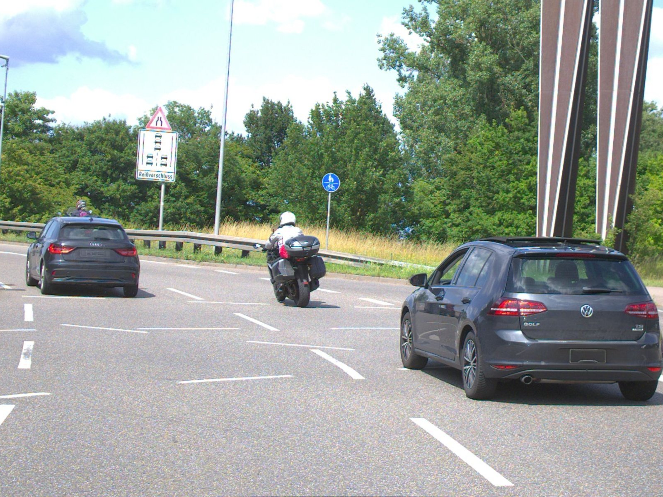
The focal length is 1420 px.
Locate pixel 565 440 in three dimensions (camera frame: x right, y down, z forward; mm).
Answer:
(1774, 1447, 10787)

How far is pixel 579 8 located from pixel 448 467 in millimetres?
38938

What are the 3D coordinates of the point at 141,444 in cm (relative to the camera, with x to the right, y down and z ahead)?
(-132, 135, 985)

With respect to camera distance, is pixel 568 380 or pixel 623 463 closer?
pixel 623 463

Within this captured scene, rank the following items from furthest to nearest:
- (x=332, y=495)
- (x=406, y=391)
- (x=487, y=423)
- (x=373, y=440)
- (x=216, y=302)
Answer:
1. (x=216, y=302)
2. (x=406, y=391)
3. (x=487, y=423)
4. (x=373, y=440)
5. (x=332, y=495)

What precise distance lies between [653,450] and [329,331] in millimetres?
10150

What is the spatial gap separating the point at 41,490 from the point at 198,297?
17.9 metres

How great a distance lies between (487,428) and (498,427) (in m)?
0.10

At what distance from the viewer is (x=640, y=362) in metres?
11.9

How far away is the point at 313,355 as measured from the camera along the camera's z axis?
16.8 metres

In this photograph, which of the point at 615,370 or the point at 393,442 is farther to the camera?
the point at 615,370

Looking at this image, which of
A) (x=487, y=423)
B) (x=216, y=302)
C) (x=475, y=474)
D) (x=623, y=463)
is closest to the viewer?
(x=475, y=474)

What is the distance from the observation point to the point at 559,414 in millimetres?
12144

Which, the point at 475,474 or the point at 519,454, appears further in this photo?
the point at 519,454

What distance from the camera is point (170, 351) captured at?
16497mm

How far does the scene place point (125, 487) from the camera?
8257mm

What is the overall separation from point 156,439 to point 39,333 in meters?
8.62

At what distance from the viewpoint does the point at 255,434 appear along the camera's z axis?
1058 centimetres

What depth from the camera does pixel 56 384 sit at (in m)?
13.0

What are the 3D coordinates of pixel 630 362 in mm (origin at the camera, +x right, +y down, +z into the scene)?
(2507, 947, 11923)

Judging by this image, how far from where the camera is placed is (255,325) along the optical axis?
20.9 metres

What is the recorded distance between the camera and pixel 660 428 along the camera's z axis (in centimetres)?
1148

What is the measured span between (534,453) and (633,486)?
1.29m
